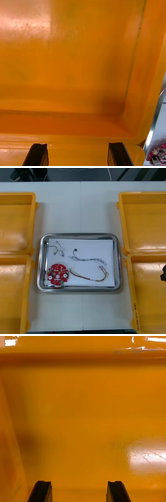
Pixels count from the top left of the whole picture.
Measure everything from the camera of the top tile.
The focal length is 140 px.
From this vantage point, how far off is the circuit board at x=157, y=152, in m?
0.315 m
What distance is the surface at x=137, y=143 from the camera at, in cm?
23.0 cm
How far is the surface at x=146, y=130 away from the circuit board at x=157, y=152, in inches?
5.6 in
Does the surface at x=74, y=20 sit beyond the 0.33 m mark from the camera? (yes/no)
No
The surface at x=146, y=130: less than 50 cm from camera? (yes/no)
Yes
